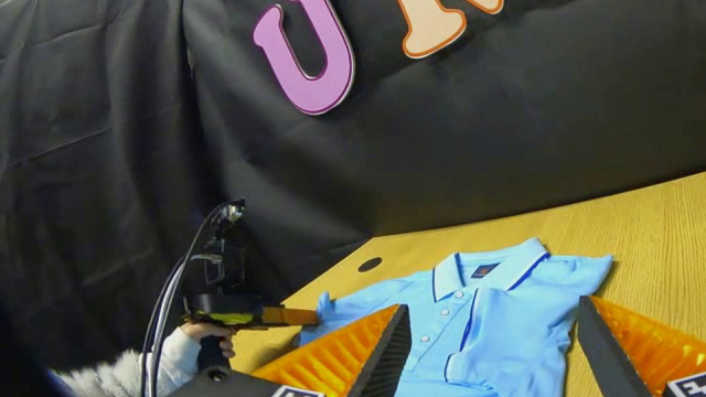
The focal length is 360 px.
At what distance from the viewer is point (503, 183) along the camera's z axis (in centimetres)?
53.4

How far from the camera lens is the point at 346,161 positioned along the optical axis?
2.365ft

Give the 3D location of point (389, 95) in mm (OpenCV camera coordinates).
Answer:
(58, -200, 588)

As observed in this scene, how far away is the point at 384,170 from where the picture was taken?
2.193 ft

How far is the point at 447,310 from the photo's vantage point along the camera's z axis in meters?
0.381

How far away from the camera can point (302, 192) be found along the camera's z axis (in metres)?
0.859

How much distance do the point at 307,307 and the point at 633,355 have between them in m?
0.616

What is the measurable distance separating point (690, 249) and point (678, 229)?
0.150ft

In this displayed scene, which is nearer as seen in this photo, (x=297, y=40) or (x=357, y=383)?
(x=357, y=383)

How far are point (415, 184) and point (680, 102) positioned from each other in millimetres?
470

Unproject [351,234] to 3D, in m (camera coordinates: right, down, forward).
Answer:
(-0.007, 0.094, 0.832)

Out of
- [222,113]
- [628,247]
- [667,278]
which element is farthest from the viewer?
[222,113]

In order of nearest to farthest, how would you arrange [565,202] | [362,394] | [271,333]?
[362,394]
[565,202]
[271,333]

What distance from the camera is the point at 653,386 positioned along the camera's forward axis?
0.057 metres

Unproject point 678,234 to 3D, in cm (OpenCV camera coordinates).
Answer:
(33.1, 5.9, 25.4)

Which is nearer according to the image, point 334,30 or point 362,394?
point 362,394

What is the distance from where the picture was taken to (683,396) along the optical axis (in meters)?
0.044

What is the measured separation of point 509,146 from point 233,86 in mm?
727

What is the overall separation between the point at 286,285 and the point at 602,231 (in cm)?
93.0

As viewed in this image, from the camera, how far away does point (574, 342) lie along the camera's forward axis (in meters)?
0.229

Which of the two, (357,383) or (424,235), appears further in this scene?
(424,235)

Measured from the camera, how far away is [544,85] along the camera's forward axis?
0.411 metres

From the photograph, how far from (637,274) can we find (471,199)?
1.154 feet
